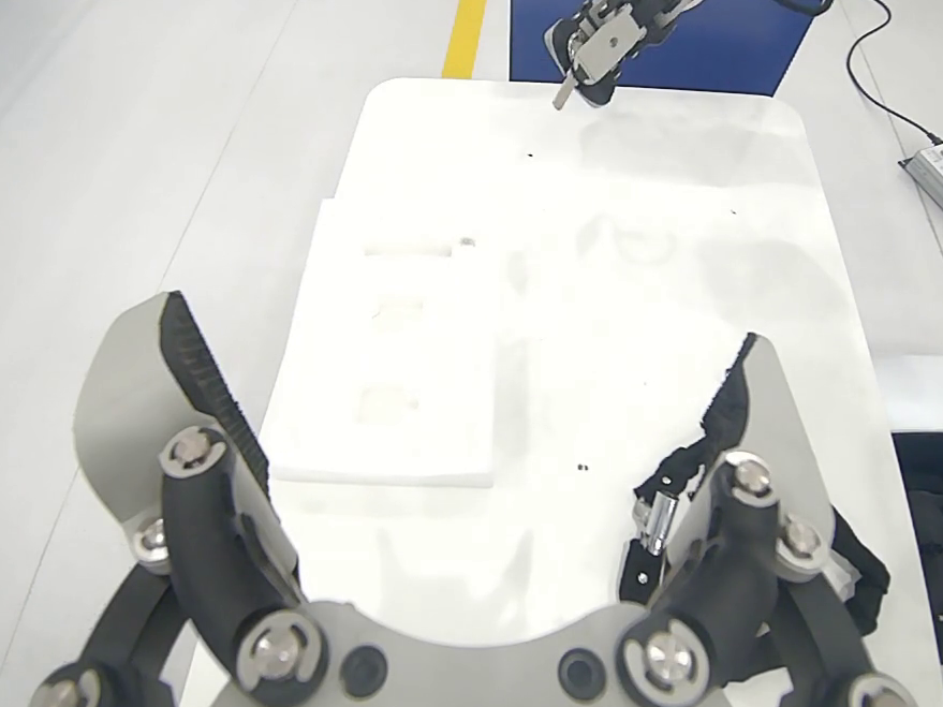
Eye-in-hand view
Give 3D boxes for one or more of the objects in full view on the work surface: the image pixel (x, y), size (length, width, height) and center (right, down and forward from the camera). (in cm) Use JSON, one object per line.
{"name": "white foam tray", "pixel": [387, 372], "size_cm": [29.2, 19.8, 3.9], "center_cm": [-7.4, -1.8, 51.7]}

